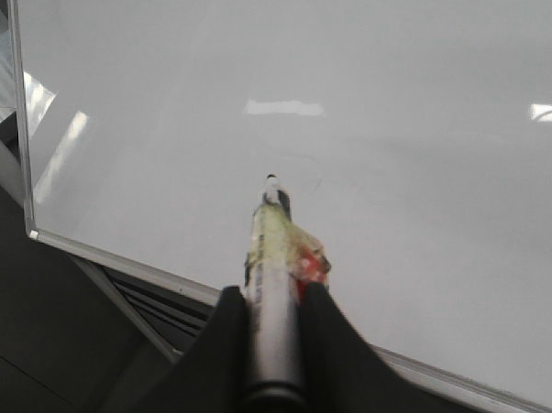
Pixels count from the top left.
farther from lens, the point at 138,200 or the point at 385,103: the point at 138,200
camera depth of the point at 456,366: 13.4 inches
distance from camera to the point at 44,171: 23.8 inches
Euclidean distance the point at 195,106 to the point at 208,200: 3.6 inches
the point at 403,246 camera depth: 13.5 inches
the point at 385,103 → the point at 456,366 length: 8.0 inches
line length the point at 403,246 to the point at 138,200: 11.9 inches
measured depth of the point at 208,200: 17.6 inches
